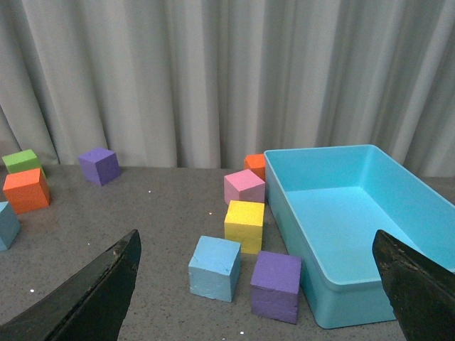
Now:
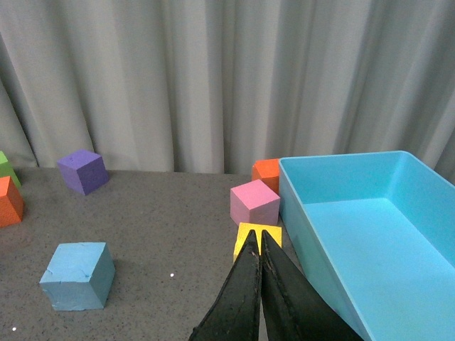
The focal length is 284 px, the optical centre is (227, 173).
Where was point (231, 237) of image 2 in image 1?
[224, 216]
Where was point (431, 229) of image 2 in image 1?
[392, 208]
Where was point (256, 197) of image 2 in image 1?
[245, 182]
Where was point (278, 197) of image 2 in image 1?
[263, 182]
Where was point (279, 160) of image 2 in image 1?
[265, 153]
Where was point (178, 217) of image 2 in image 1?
[180, 201]
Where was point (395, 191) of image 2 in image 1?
[366, 180]
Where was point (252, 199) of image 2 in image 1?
[242, 183]
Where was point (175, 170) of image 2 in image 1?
[178, 165]
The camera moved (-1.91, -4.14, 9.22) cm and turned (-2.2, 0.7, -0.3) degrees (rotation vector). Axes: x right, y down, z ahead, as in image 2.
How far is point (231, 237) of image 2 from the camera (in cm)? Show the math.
In image 1: (224, 216)
Lens distortion: small
Without the rotation = (224, 216) rotated by (2.2, -0.7, 0.3) degrees = (220, 205)
Disparity in y = 205 - 237 = -32 px
Pixels from centre = 205 - 173 = 32 px
Depth = (focal length * move down - pixels from centre * move ahead) / disparity = (284 * (-4.14) - 32 * 9.22) / (-32) = (-1175.76 - 295.04) / (-32) = -1470.8 / (-32) = 46.0 cm
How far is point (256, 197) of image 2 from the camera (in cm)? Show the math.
In image 1: (245, 182)
Lens distortion: small
Without the rotation = (245, 182) rotated by (2.2, -0.7, 0.3) degrees = (241, 171)
Disparity in y = 171 - 197 = -26 px
Pixels from centre = 171 - 173 = -2 px
Depth = (focal length * move down - pixels from centre * move ahead) / disparity = (284 * (-4.14) - (-2) * 9.22) / (-26) = (-1175.76 - (-18.44)) / (-26) = -1157.32 / (-26) = 44.5 cm
